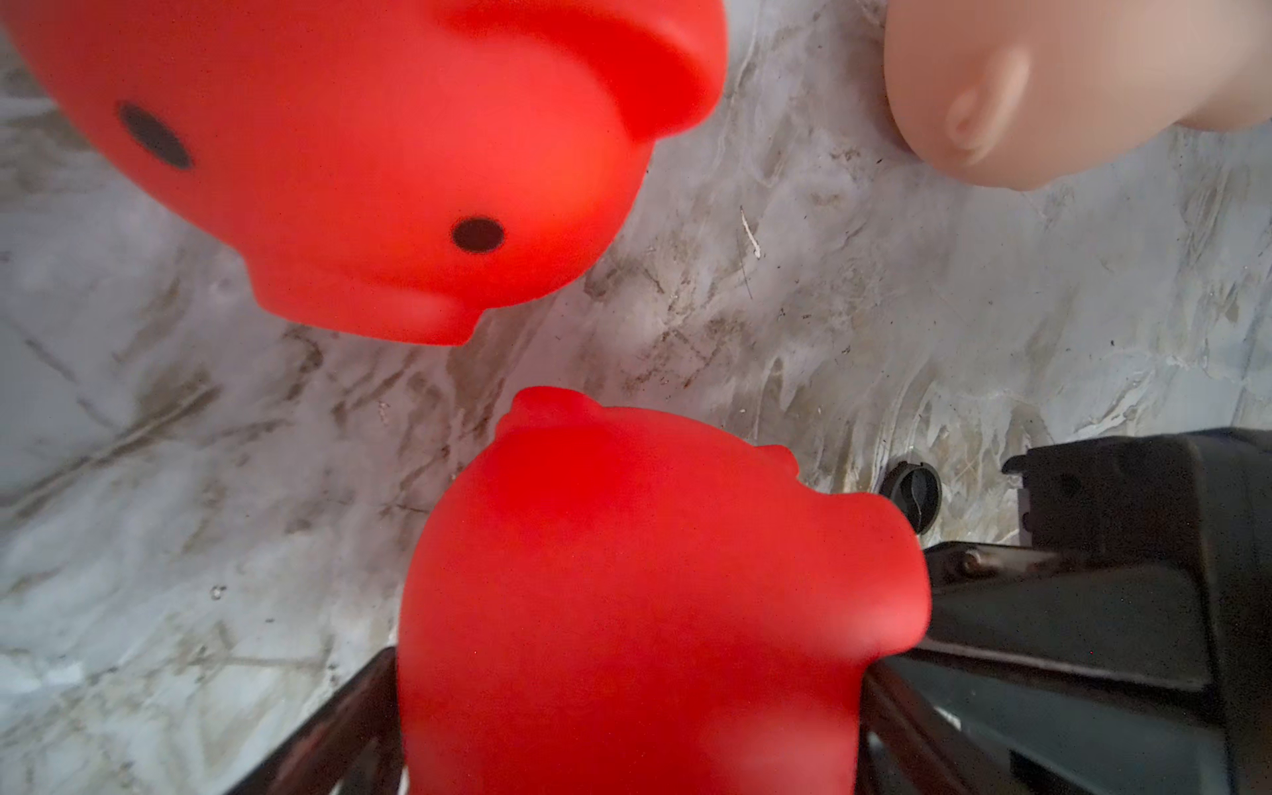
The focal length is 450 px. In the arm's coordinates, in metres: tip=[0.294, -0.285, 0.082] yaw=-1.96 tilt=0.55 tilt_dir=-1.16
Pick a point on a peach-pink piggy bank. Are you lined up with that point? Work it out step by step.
Peach-pink piggy bank: pixel (1032, 89)
Where the gripper would land: (628, 666)
Error right in the image ≈ 0.128 m
Error up in the image ≈ 0.136 m
Image right, in the arm's axes = (cos(yaw), sin(yaw)) = (cos(-1.96), sin(-1.96)) = (-0.379, -0.925)
Image up, in the arm's axes = (-sin(yaw), cos(yaw)) = (0.925, -0.379)
Move = error right × image right + error up × image up = 0.128 × (-0.379, -0.925) + 0.136 × (0.925, -0.379) = (0.077, -0.170) m
New position = tip + move = (0.294, -0.285) + (0.077, -0.170) = (0.371, -0.455) m
Distance to move = √(0.077² + (-0.170)²) = 0.187 m
Lined up (within 0.02 m)? 0.187 ≥ 0.02, so no
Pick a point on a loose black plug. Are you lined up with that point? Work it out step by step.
Loose black plug: pixel (909, 490)
Where the gripper would land: (628, 666)
Error right in the image ≈ 0.171 m
Error up in the image ≈ 0.005 m
Image right, in the arm's axes = (cos(yaw), sin(yaw)) = (cos(-1.96), sin(-1.96)) = (-0.379, -0.925)
Image up, in the arm's axes = (-sin(yaw), cos(yaw)) = (0.925, -0.379)
Move = error right × image right + error up × image up = 0.171 × (-0.379, -0.925) + 0.005 × (0.925, -0.379) = (-0.060, -0.160) m
New position = tip + move = (0.294, -0.285) + (-0.060, -0.160) = (0.234, -0.445) m
Distance to move = √((-0.060)² + (-0.160)²) = 0.171 m
Lined up (within 0.02 m)? 0.171 ≥ 0.02, so no
